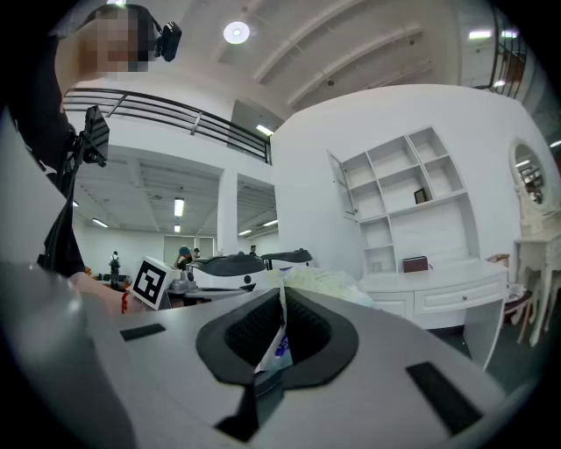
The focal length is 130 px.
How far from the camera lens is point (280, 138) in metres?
2.45

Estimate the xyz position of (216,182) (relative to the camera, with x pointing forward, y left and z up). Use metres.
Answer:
(2.475, 1.326, 0.834)

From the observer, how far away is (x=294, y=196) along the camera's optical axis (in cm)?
204.5

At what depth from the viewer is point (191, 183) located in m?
2.34

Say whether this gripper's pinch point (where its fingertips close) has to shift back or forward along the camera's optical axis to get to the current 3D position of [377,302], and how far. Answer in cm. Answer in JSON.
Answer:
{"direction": "forward", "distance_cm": 53.3}

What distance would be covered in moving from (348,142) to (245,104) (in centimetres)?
221.2

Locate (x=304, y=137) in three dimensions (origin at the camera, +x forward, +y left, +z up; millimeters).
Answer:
(1935, -370, 1423)

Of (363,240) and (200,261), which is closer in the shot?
(200,261)

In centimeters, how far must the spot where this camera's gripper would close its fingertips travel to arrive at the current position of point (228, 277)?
74.8

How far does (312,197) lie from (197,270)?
1575 mm

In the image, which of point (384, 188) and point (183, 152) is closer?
point (384, 188)

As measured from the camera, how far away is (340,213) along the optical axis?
4.850 feet

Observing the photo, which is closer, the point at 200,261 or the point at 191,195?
the point at 200,261

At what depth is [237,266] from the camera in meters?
0.79

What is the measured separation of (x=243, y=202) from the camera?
11.358ft

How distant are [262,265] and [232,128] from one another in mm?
2799

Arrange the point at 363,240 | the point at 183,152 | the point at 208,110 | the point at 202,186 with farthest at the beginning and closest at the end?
the point at 202,186, the point at 208,110, the point at 183,152, the point at 363,240

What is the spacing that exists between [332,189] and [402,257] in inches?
42.13

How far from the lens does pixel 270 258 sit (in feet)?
4.54

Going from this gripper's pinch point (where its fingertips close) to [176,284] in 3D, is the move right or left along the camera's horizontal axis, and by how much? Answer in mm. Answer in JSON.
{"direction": "left", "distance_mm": 161}

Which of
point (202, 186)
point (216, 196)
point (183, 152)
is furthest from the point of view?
point (216, 196)

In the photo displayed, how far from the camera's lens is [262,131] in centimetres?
272.8

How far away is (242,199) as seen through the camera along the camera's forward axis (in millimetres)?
3322

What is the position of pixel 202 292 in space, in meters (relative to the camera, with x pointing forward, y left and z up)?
(0.186, 0.133, -0.114)

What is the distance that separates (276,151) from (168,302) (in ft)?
9.32

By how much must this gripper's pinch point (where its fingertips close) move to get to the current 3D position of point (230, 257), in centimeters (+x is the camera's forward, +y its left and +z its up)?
(70.3, 32.3, -16.4)

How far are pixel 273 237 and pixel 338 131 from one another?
3650 millimetres
